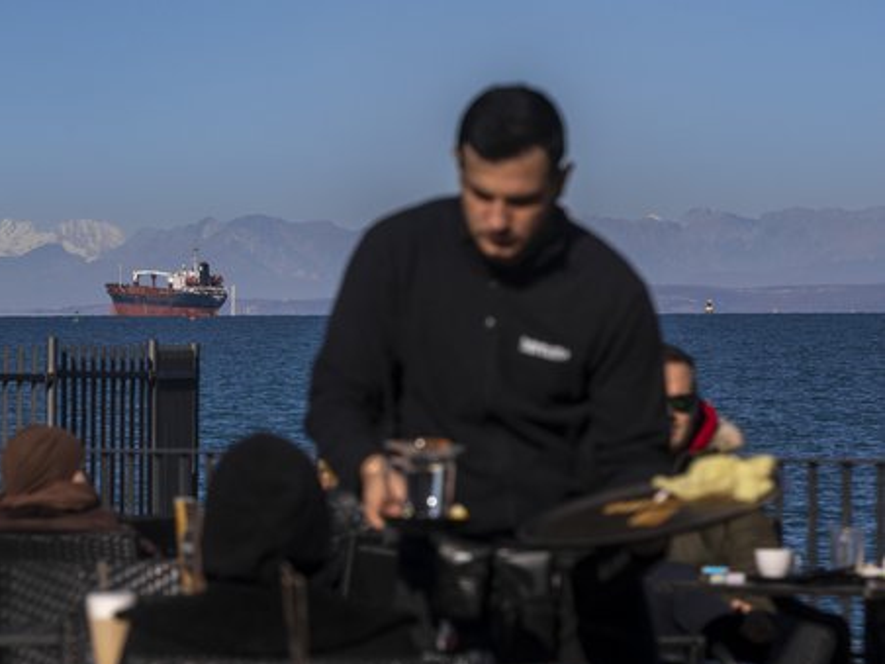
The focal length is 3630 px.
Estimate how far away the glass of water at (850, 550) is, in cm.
1338.8
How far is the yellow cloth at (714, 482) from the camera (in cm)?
627.2
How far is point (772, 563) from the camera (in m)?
12.908
